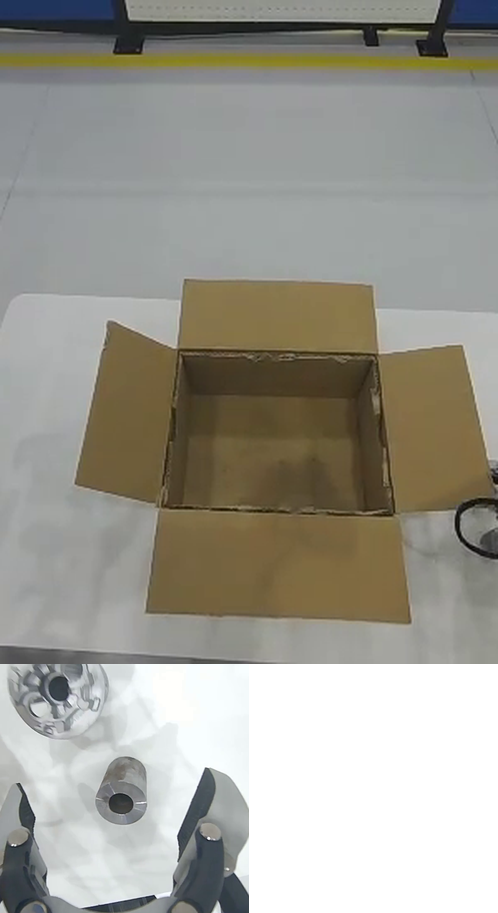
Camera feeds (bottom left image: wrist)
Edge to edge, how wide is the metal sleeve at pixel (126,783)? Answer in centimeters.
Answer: 3.5cm
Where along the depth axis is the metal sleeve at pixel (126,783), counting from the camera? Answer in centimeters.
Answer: 14.4cm
